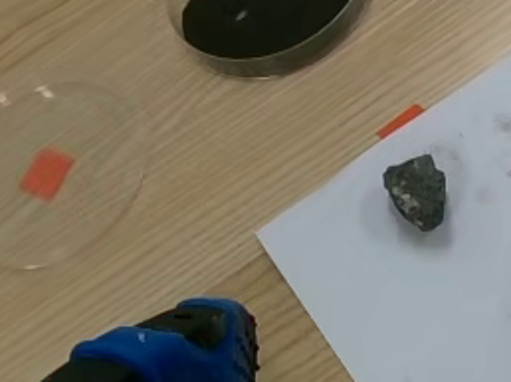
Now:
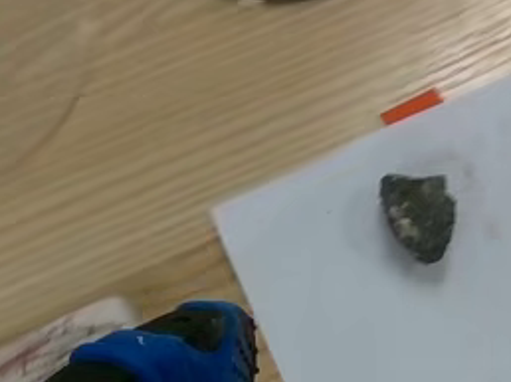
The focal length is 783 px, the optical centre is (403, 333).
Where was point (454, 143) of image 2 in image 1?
[439, 138]
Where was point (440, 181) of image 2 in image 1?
[428, 158]
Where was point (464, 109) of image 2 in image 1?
[442, 111]
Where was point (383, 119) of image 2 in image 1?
[379, 135]
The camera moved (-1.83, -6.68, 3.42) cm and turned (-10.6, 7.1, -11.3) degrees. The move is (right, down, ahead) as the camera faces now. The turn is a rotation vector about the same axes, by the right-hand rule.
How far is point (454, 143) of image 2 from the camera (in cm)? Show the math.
Match in image 1: (439, 138)
Lens distortion: small
With the camera's turn undone = (439, 138) rotated by (10.6, -7.1, 11.3) degrees = (396, -22)
Shift in y = -22 − 143 = -165 px
Pixels from centre = -22 − 333 = -355 px
Depth = (focal length × move down − pixels from centre × move ahead) ÷ shift = (783 × (-6.68) − (-355) × 3.42) ÷ (-165) = (-5230.44 − (-1214.1)) ÷ (-165) = -4016.34 ÷ (-165) = 24.3 cm
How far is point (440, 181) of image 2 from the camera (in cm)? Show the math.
Match in image 1: (428, 158)
Lens distortion: small
With the camera's turn undone = (428, 158) rotated by (10.6, -7.1, 11.3) degrees = (381, -3)
Shift in y = -3 − 181 = -184 px
Pixels from centre = -3 − 333 = -336 px
Depth = (focal length × move down − pixels from centre × move ahead) ÷ shift = (783 × (-6.68) − (-336) × 3.42) ÷ (-184) = (-5230.44 − (-1149.12)) ÷ (-184) = -4081.32 ÷ (-184) = 22.2 cm
